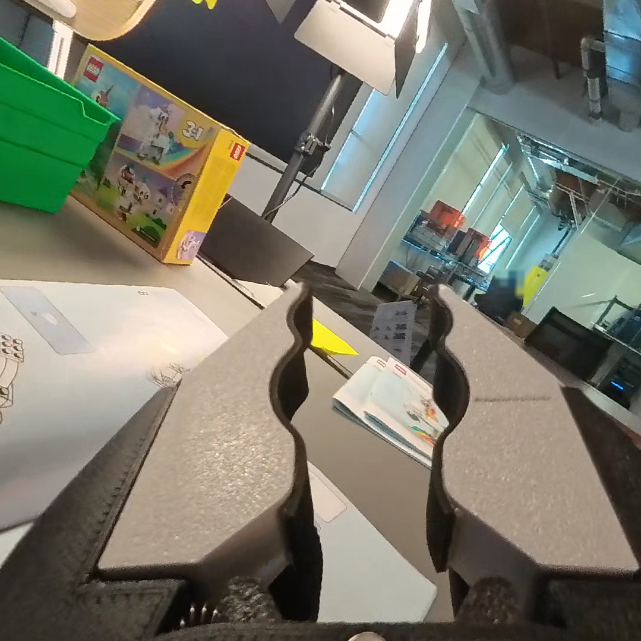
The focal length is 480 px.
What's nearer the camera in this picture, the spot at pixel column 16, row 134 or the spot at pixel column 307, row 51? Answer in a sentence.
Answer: That would be the spot at pixel column 16, row 134.
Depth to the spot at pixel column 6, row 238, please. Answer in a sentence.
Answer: It's roughly 368 millimetres from the lens.
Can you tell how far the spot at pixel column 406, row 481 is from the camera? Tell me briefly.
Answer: About 329 millimetres from the camera.
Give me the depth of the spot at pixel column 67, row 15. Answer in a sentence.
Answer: I'd estimate 559 millimetres.
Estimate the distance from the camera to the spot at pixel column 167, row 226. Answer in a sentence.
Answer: That's 482 millimetres.
